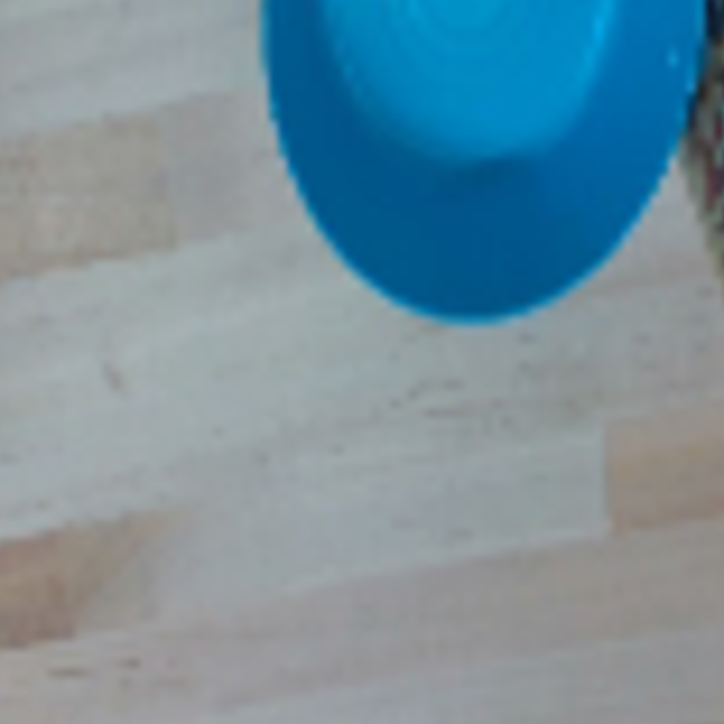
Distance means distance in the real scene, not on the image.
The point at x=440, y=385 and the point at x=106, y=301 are 112 millimetres apart.
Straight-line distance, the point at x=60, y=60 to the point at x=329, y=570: 164 millimetres.
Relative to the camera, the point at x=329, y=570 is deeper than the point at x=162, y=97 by 71 millimetres.
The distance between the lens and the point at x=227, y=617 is 422 millimetres.
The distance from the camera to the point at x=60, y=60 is 338 millimetres.
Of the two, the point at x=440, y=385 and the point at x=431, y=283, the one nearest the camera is the point at x=431, y=283.
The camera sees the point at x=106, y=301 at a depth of 370 millimetres.
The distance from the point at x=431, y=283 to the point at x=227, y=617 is 142 millimetres.
